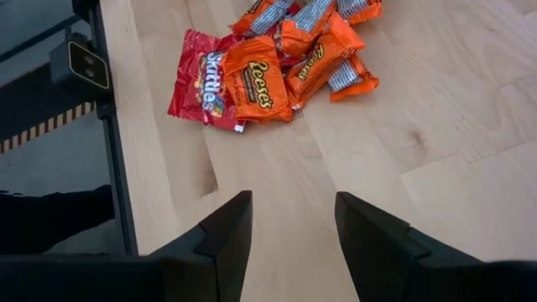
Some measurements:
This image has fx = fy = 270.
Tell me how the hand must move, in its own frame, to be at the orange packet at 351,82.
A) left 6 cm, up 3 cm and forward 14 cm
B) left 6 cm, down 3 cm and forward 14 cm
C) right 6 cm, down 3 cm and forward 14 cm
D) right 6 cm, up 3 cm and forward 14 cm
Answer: D
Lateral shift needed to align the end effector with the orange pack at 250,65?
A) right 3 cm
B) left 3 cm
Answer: B
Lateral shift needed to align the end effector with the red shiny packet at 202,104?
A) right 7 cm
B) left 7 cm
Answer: B
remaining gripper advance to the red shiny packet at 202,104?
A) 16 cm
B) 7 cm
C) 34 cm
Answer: A
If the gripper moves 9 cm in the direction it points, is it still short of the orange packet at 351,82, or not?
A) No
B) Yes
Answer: B
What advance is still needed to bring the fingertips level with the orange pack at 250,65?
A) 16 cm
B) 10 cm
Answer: A
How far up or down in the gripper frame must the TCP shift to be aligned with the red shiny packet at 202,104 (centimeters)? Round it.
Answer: up 1 cm
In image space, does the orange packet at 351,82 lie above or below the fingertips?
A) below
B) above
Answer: B
